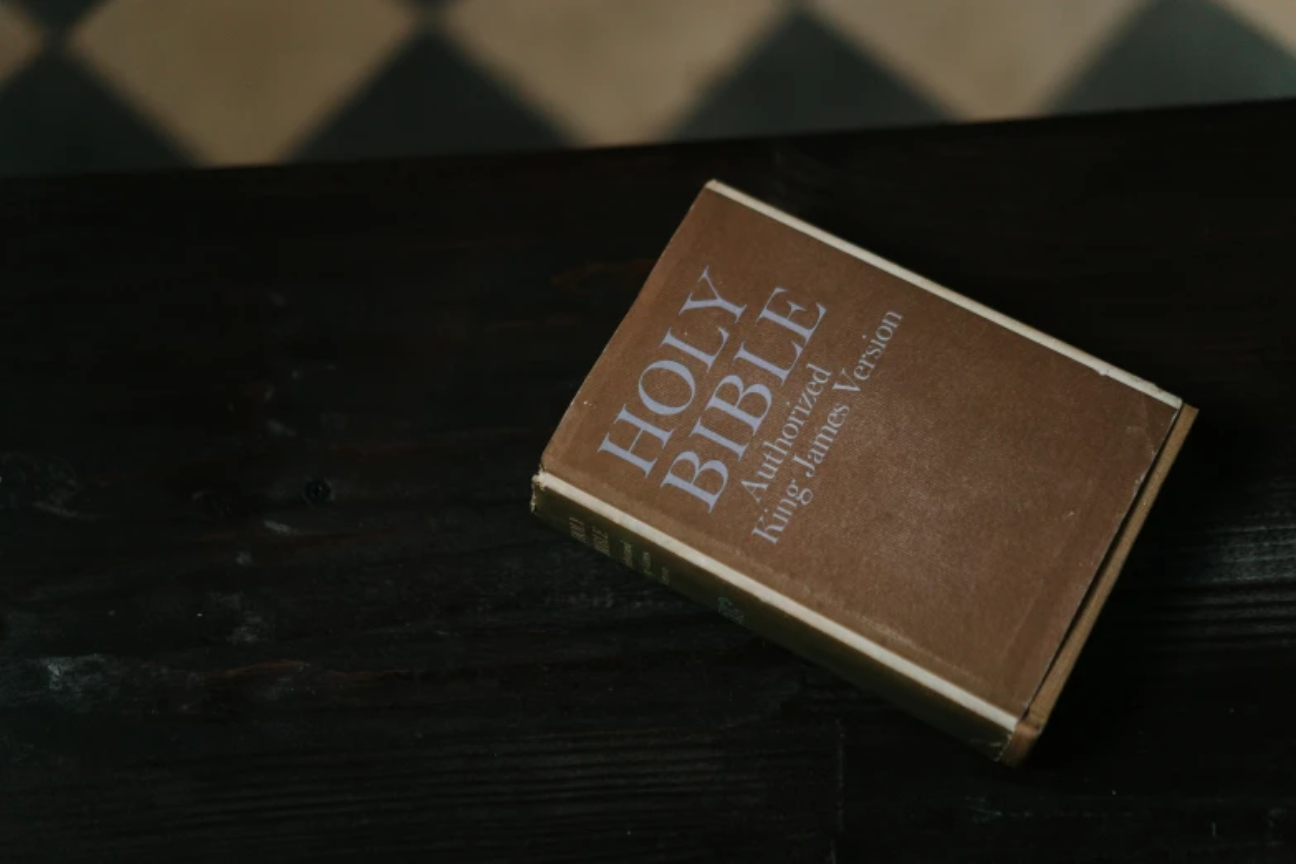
straight-line distance the book spine at (763, 618) to the book at (864, 465) = 0.059 meters
true length of the book spine at (763, 618) = 0.172 meters
the book at (864, 465) width = 0.123 meters
the book at (864, 465) major axis length = 0.178 meters
